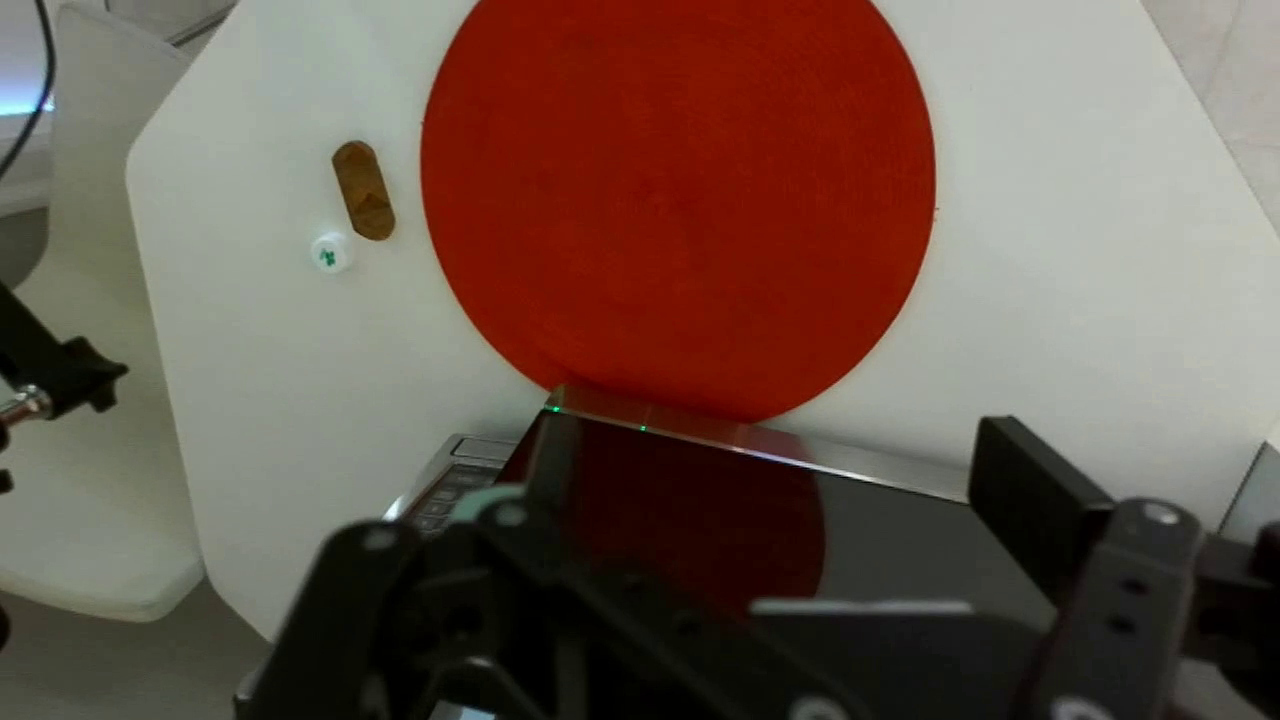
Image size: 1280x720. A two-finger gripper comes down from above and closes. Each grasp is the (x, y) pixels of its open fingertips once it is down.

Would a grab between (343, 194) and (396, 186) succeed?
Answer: Yes

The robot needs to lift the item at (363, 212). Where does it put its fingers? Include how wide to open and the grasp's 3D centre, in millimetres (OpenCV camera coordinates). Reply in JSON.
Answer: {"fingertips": [[347, 133], [391, 245]], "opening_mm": 89, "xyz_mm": [-211, -133, 568]}

